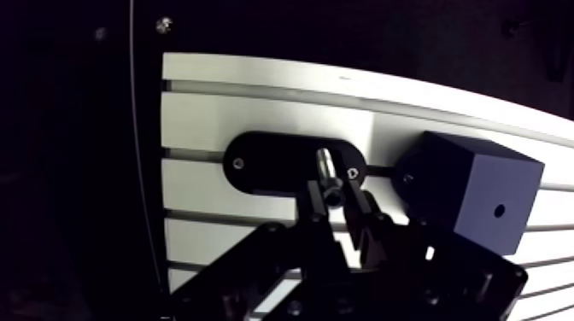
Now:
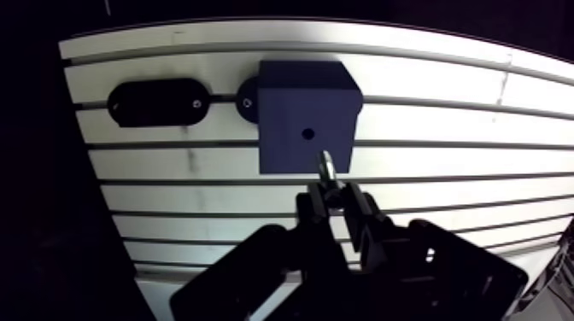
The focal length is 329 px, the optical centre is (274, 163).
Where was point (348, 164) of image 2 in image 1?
[516, 246]
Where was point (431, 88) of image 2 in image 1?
[549, 171]
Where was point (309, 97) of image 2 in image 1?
[511, 169]
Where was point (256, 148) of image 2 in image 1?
hidden
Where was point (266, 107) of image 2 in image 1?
[475, 176]
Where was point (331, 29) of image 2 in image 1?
[489, 105]
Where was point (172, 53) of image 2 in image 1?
[326, 104]
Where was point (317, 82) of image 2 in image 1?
[508, 154]
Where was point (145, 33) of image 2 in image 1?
[301, 70]
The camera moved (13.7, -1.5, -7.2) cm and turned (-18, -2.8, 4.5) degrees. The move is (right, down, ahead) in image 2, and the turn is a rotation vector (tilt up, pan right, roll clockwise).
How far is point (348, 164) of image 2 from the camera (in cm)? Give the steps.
Match in image 1: (516, 246)
Lens distortion: too large to triangulate
Depth by eye ≈ 26.3 cm
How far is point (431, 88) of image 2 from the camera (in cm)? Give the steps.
Match in image 1: (549, 171)
Lens distortion: too large to triangulate
Depth by eye ≈ 29.8 cm
